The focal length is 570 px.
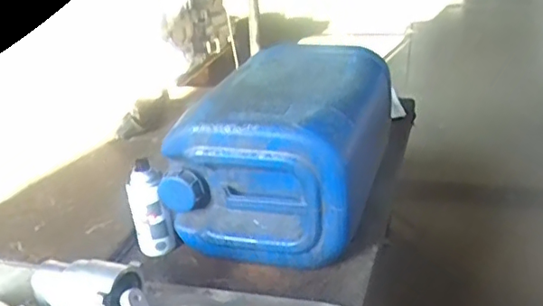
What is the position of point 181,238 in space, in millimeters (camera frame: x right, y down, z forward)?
(-145, 138, 923)

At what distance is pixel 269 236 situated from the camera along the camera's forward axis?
2.739ft

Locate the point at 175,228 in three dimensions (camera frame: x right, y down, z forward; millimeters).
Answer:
(-152, 121, 912)

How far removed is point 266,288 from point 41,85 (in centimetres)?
203.1

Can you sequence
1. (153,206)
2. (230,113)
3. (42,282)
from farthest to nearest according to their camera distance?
(153,206) → (230,113) → (42,282)

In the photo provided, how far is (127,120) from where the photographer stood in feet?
4.480

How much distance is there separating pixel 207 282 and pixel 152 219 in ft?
0.451

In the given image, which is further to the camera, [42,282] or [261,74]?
[261,74]

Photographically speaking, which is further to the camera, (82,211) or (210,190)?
(82,211)

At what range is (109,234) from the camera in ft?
3.205

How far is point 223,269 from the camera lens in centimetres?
88.0

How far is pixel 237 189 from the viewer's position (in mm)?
859

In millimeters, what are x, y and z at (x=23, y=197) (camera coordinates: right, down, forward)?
(-478, 85, 1106)

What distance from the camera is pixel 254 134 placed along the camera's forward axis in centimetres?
77.7

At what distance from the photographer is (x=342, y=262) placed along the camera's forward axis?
868mm

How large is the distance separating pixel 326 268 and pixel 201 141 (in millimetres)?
267

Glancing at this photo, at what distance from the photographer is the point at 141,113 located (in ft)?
4.498

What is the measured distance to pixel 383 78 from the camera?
105.8 cm

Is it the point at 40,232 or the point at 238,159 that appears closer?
the point at 238,159

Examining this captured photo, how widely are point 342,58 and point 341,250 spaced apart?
377 mm

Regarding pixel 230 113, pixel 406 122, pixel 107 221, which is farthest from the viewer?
pixel 406 122

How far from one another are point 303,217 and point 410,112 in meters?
0.754

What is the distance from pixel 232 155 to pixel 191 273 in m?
0.212
